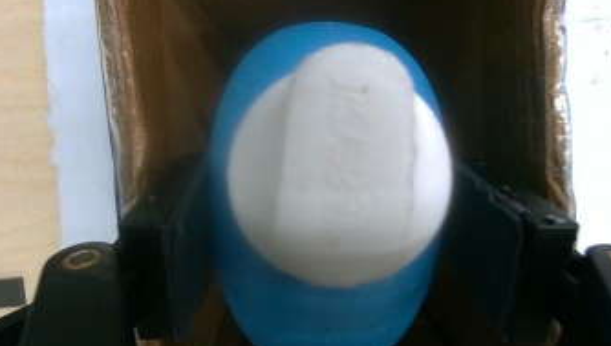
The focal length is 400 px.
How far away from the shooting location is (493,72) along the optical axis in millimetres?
106

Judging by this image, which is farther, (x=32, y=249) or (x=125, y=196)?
(x=32, y=249)

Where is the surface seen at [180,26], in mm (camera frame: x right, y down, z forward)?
(-34, -40, 106)

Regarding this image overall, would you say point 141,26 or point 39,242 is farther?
point 39,242

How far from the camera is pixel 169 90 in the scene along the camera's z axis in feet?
0.30

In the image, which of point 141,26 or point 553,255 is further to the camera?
point 141,26

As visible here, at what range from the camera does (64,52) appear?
0.25m

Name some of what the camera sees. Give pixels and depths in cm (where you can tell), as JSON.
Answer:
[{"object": "smooth blue plastic bottle", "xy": [313, 332]}, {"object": "open cardboard box", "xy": [489, 48], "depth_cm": 10.6}, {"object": "matte white cap", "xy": [337, 167], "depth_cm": 6.8}]

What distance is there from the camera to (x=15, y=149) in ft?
0.87

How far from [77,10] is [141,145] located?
0.24 m

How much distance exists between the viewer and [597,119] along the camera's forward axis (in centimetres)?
24.2

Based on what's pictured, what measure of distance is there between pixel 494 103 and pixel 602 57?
0.637ft

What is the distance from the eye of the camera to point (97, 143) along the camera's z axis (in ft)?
0.84

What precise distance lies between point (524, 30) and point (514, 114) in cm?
1.9

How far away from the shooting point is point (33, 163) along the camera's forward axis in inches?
10.42

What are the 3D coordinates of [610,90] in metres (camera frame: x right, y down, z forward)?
(0.181, -0.049, 0.242)

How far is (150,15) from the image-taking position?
0.327 ft

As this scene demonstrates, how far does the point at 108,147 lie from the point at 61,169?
0.04 meters
